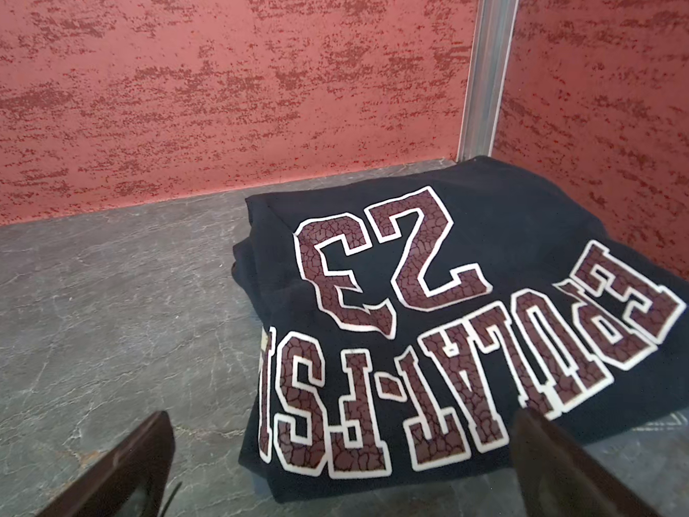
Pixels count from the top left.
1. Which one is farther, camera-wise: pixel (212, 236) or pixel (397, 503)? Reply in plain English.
Pixel (212, 236) is more distant.
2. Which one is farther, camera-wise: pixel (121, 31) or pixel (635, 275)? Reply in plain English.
Pixel (121, 31) is more distant.
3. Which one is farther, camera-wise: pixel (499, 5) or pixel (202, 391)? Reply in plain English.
Pixel (499, 5) is more distant.
